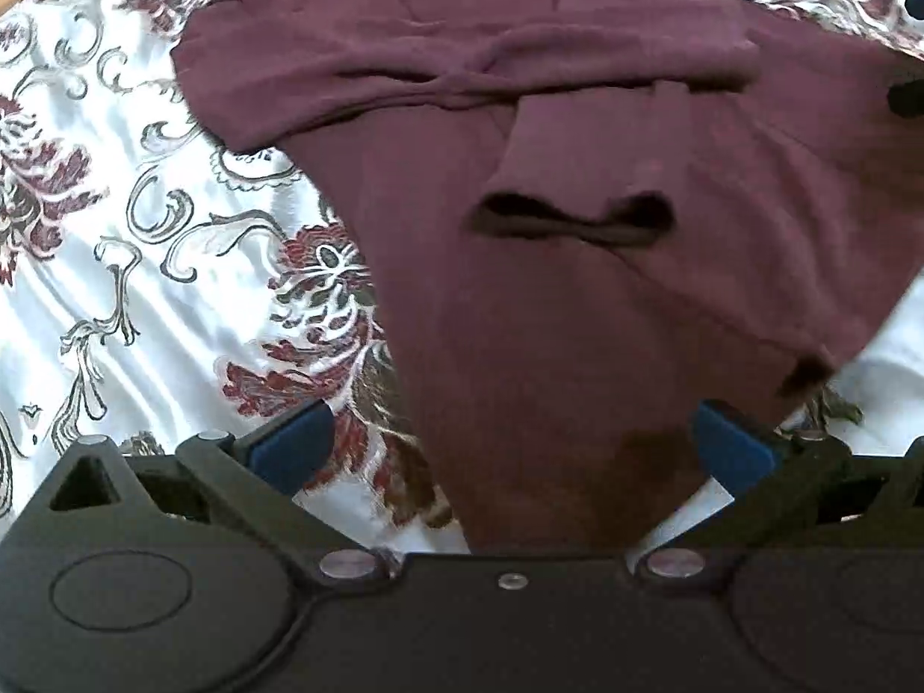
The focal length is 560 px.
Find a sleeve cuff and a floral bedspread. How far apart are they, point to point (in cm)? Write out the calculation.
Sleeve cuff: at (568, 219), depth ≈ 23.9 cm
Floral bedspread: at (45, 231), depth ≈ 26.0 cm
Offset across the image ≈ 31.7 cm
Depth offset = 26.0 − 23.9 = 2.1 cm
Distance = √(offset across the image² + depth offset²) = √(31.7² + 2.1²) = 31.8 cm
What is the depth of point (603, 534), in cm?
15.4
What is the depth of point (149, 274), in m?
0.249
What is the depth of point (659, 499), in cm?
15.9
